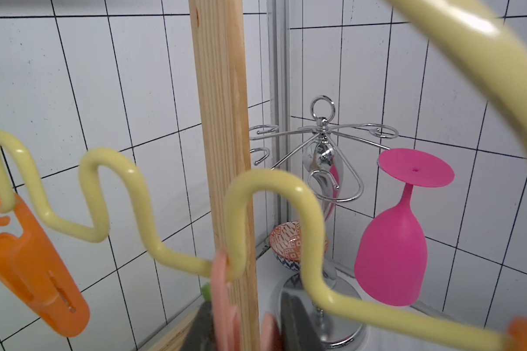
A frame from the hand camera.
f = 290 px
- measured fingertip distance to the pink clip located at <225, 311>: 0.025 metres.
